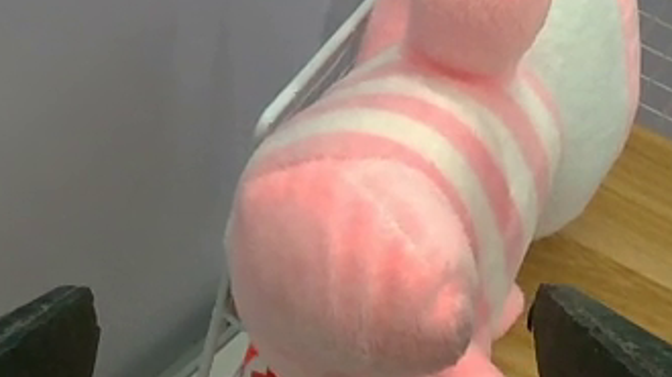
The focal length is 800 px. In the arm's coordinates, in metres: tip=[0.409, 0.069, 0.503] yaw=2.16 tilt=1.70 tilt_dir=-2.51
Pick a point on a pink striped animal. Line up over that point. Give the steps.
Pink striped animal: at (392, 206)
Going straight down, the gripper lands at: (311, 307)
Error right in the image ≈ 0.011 m
Error up in the image ≈ 0.013 m
Image right, in the arm's axes = (cos(yaw), sin(yaw)) = (cos(2.16), sin(2.16)) = (-0.556, 0.831)
Image up, in the arm's axes = (-sin(yaw), cos(yaw)) = (-0.831, -0.556)
Move = error right · image right + error up · image up = 0.011 · (-0.556, 0.831) + 0.013 · (-0.831, -0.556) = (-0.017, 0.002) m
Target = tip + move = (0.409, 0.069) + (-0.017, 0.002) = (0.392, 0.071) m
Distance to move = √((-0.017)² + 0.002²) = 0.017 m
Lined up to begin with (within 0.02 m)? 0.017 < 0.02, so yes
